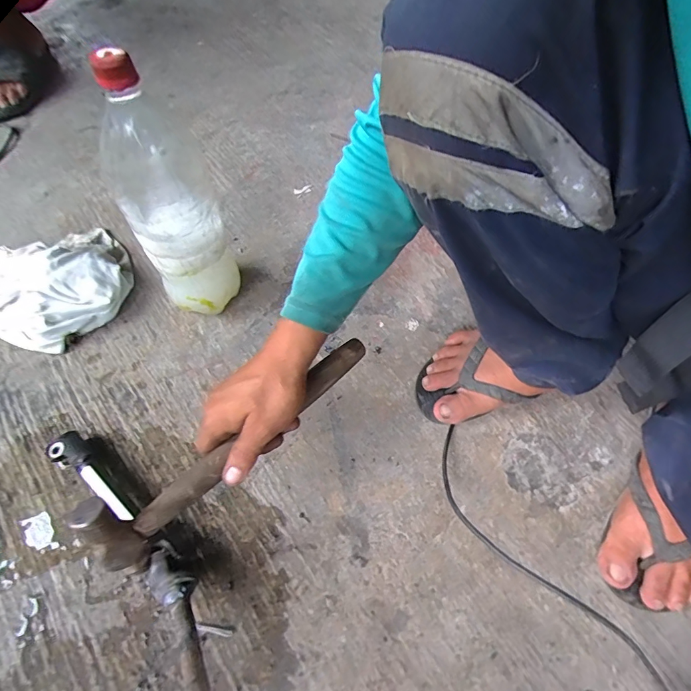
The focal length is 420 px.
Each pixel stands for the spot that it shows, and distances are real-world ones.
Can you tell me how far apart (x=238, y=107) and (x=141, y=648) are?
2.783 feet

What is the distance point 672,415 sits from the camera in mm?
404

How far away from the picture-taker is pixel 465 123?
17.1cm

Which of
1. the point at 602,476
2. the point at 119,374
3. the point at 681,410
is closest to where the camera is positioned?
the point at 681,410

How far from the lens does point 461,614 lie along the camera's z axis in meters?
0.395

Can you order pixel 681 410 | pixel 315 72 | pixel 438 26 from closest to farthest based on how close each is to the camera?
pixel 438 26
pixel 681 410
pixel 315 72

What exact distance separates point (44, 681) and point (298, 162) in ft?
2.408

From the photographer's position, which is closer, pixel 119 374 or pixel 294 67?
pixel 119 374

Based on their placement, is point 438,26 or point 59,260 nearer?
point 438,26

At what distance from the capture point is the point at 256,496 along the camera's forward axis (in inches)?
17.43

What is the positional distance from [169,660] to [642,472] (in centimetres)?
49.2

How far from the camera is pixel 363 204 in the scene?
0.358 m

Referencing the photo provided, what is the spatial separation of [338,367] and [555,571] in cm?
29.7

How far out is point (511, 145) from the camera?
0.169 metres

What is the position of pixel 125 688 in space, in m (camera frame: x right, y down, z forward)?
(-0.190, 0.298, 0.360)

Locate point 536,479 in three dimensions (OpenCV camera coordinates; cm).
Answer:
(21.1, 14.8, 45.9)

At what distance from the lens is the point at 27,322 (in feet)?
1.635

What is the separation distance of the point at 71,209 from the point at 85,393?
0.317 metres

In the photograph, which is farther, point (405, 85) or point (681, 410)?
point (681, 410)

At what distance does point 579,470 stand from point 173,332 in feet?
1.692

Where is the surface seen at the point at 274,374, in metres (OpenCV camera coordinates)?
(-0.060, 0.025, 0.352)

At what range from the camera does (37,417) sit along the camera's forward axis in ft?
1.579

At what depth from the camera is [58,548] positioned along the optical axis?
0.415 metres
